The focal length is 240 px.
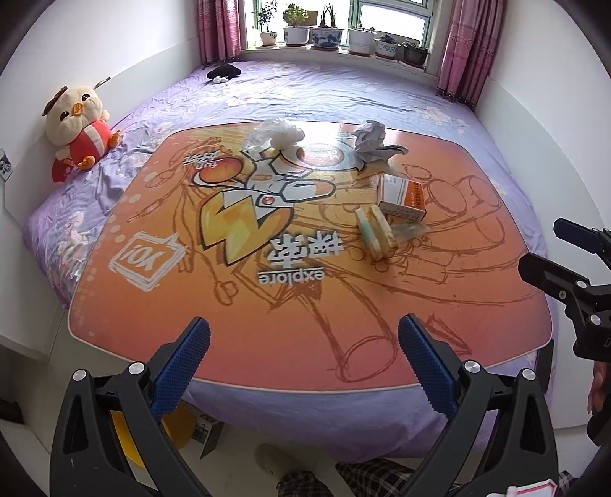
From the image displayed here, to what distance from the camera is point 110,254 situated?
201mm

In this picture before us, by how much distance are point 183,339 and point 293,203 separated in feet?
0.599

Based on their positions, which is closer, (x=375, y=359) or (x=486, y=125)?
(x=375, y=359)

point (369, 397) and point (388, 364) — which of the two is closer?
point (388, 364)

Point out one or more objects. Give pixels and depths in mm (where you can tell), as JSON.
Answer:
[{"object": "white crumpled plastic bag", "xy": [276, 133], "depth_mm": 272}, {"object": "pale wrapper pack", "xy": [374, 229], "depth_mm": 196}, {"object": "yellow bin", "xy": [126, 436]}, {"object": "plush chick", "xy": [76, 126]}, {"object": "grey crumpled paper", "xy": [372, 145], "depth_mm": 262}, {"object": "orange-and-white box", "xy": [402, 195], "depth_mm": 228}]

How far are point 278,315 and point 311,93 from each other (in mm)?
1221

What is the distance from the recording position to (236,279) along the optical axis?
7.51 inches

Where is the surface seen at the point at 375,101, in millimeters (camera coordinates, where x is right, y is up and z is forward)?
(378, 796, 1017)

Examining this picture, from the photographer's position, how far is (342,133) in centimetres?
33.4

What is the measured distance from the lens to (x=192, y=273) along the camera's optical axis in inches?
7.58

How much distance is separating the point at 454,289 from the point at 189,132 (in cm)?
46.1

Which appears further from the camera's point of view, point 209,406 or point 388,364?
point 209,406

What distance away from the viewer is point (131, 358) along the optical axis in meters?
0.144

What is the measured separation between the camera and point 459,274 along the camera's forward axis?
0.639 ft

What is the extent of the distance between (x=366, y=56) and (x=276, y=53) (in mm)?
678

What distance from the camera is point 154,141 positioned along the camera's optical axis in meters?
0.779

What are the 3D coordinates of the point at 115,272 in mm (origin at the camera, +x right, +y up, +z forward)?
(-202, -21, 189)

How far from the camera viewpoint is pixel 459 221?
23.4 cm
